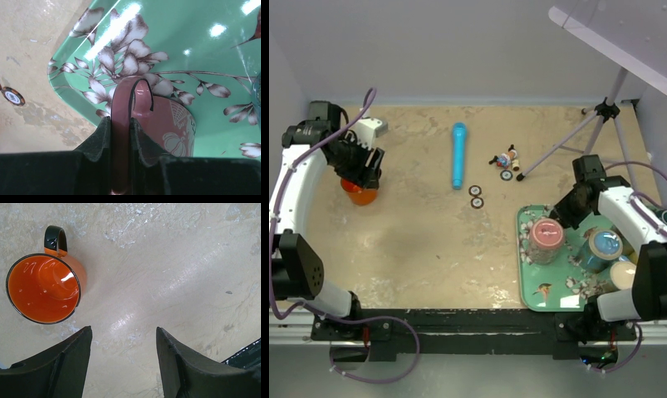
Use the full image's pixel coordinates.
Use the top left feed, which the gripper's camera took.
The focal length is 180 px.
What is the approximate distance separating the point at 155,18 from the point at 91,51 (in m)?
0.071

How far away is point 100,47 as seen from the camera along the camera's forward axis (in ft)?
0.552

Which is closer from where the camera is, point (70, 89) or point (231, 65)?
point (231, 65)

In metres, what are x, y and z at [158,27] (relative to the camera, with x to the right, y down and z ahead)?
(0.022, -0.055, 0.142)

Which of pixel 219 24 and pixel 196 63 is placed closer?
pixel 219 24

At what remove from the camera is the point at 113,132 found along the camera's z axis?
4.29 inches

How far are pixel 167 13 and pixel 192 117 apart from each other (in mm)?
109

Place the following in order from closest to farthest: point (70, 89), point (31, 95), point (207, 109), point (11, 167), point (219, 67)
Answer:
point (11, 167), point (219, 67), point (207, 109), point (70, 89), point (31, 95)

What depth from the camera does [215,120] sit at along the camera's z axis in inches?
7.55

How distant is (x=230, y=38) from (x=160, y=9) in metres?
0.056

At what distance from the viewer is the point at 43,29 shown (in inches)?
6.95

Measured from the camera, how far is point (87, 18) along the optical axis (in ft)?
0.454

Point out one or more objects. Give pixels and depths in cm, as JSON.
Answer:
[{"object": "tray", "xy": [192, 36], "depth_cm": 13.9}]

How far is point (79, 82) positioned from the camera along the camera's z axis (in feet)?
0.685

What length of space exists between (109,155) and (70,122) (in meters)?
0.225

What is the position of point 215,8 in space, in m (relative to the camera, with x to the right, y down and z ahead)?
(0.058, -0.061, 0.123)

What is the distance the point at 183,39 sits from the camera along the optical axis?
0.143 metres

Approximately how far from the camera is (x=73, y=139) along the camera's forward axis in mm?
323
